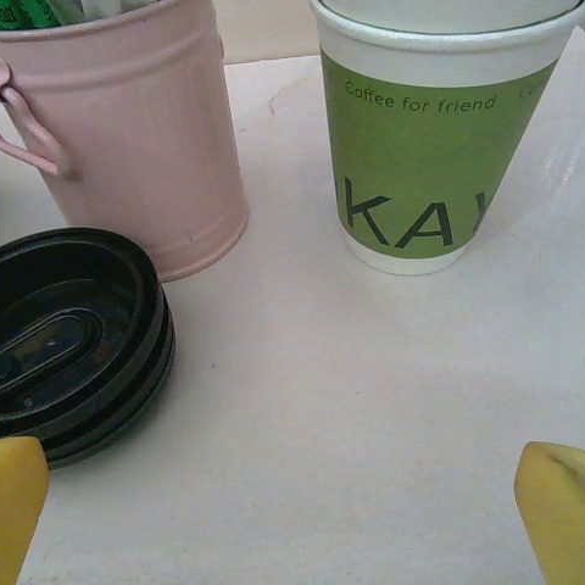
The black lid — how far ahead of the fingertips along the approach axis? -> 8.3 cm
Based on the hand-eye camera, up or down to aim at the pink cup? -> Up
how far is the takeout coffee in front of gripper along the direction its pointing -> 9.7 cm
